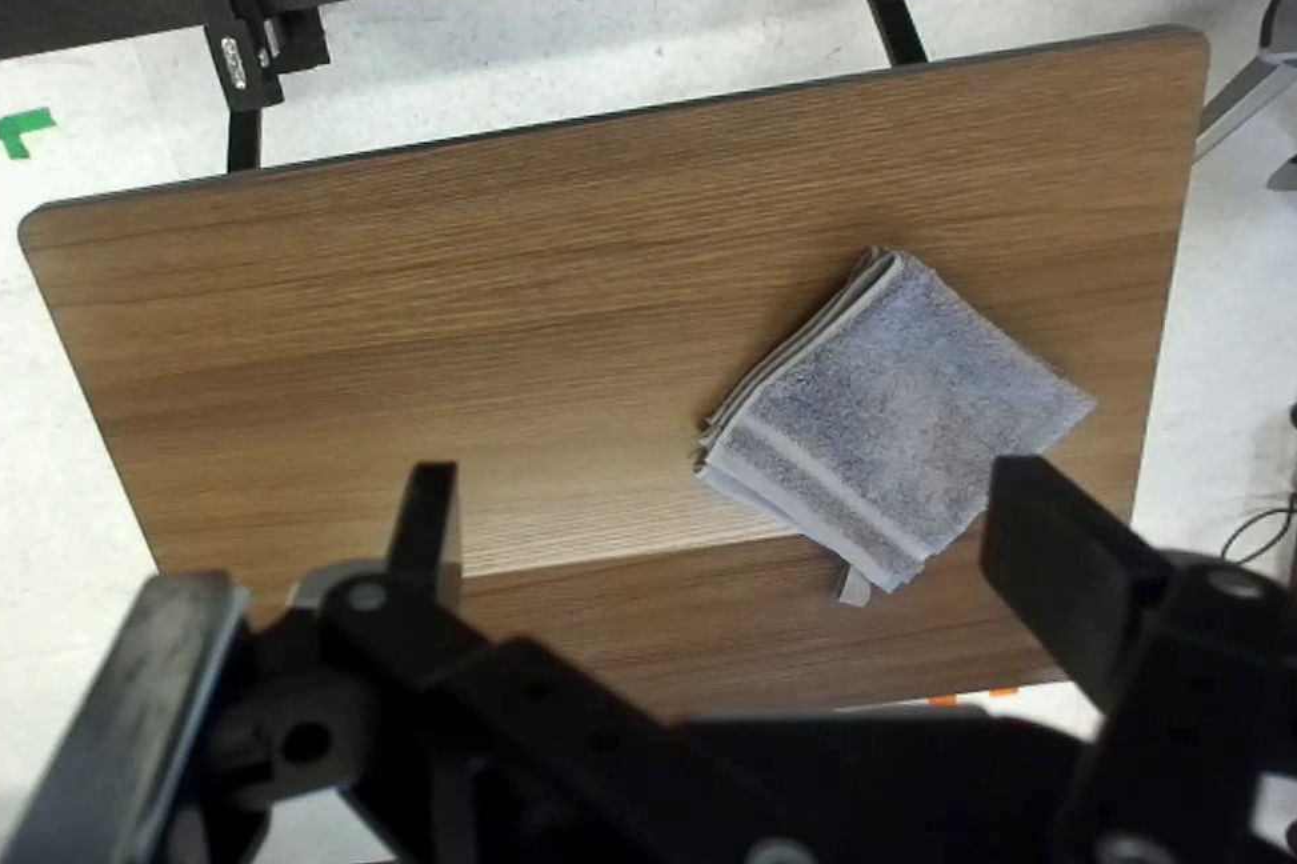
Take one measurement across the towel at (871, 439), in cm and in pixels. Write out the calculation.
Real size ≈ 17.2 cm
Edges: (786, 525), (989, 322)
Size in the image = √((989 - 786)² + (525 - 322)²) = 287 px
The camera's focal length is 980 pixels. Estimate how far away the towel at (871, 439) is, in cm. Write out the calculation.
Distance from the camera = focal length × real size / size in the image = 980 × 17.2 / 287 = 58.7 cm
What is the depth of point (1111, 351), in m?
0.605
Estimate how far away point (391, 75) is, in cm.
125.7
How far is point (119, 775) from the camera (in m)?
0.085
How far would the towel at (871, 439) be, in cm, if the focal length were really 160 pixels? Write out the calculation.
Distance from the camera = focal length × real size / size in the image = 160 × 17.2 / 287 = 9.6 cm
